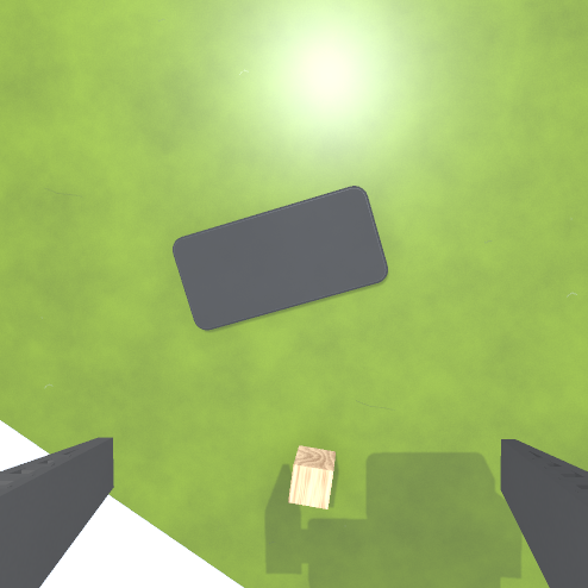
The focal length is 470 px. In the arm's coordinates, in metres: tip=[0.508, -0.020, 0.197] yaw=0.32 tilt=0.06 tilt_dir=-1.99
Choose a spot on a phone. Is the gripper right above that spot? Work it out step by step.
Phone: pixel (281, 258)
Going straight down, the gripper lands at: (342, 309)
Offset right in the picture ≈ -0.042 m
Offset up in the picture ≈ 0.037 m
Picture right, in the arm's axes = (cos(yaw), sin(yaw)) = (cos(0.32), sin(0.32)) = (0.949, 0.315)
Picture up, in the arm's axes = (-sin(yaw), cos(yaw)) = (-0.315, 0.949)
Move = offset right × picture right + offset up × picture up = -0.042 × (0.949, 0.315) + 0.037 × (-0.315, 0.949) = (-0.052, 0.022) m
New position = tip + move = (0.508, -0.020) + (-0.052, 0.022) = (0.456, 0.002) m
Distance to move = √((-0.052)² + 0.022²) = 0.056 m
Lined up (within 0.02 m)? 0.056 ≥ 0.02, so no
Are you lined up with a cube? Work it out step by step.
Cube: pixel (312, 477)
Going straight down, the gripper lands at: (342, 309)
Offset right in the picture ≈ -0.019 m
Offset up in the picture ≈ -0.112 m
Picture right, in the arm's axes = (cos(yaw), sin(yaw)) = (cos(0.32), sin(0.32)) = (0.949, 0.315)
Picture up, in the arm's axes = (-sin(yaw), cos(yaw)) = (-0.315, 0.949)
Move = offset right × picture right + offset up × picture up = -0.019 × (0.949, 0.315) + (-0.112) × (-0.315, 0.949) = (0.017, -0.112) m
New position = tip + move = (0.508, -0.020) + (0.017, -0.112) = (0.525, -0.132) m
Distance to move = √(0.017² + (-0.112)²) = 0.113 m
Lined up (within 0.02 m)? 0.113 ≥ 0.02, so no
